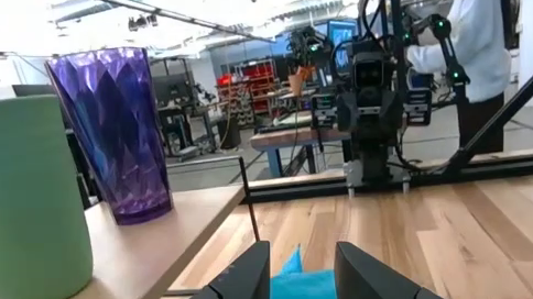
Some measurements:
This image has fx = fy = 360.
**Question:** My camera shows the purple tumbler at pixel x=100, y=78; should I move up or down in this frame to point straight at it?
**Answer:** up

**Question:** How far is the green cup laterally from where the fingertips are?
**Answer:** 6.2 inches left

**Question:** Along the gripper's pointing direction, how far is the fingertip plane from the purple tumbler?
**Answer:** roughly 8.8 inches

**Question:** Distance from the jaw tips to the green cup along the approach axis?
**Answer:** roughly 3.2 inches

